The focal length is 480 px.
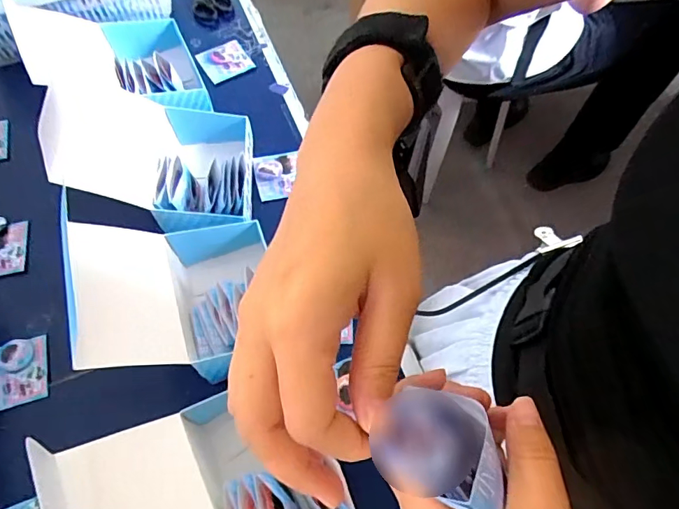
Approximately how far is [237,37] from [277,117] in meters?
0.171

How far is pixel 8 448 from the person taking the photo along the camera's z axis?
18.12 inches

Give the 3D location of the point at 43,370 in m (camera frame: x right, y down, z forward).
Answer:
(-0.309, 0.121, 0.495)

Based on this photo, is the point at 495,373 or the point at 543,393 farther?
the point at 495,373

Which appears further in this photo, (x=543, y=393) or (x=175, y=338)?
(x=175, y=338)

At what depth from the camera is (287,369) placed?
15.5 cm

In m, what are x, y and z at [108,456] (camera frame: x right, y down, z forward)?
(-0.174, 0.153, 0.358)

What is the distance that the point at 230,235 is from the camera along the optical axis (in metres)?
0.528

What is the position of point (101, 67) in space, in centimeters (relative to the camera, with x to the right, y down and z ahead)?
(-29.1, -22.9, 57.9)

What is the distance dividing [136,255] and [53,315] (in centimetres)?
15.6

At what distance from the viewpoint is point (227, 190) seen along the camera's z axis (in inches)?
21.05

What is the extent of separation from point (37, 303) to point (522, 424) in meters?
0.536

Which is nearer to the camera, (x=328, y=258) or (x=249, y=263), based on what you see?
(x=328, y=258)

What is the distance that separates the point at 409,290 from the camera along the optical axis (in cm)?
17.2

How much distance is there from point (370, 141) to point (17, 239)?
0.546 m

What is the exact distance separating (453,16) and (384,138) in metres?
0.120

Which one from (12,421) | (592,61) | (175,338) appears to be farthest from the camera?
(592,61)

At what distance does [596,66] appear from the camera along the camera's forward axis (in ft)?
3.364

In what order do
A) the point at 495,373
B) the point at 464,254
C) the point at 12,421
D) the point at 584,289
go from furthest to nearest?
the point at 464,254, the point at 12,421, the point at 495,373, the point at 584,289

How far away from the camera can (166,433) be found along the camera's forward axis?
390 mm

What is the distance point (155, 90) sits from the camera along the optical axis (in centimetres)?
59.9

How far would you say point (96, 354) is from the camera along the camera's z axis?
373 mm

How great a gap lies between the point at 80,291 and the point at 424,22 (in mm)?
335
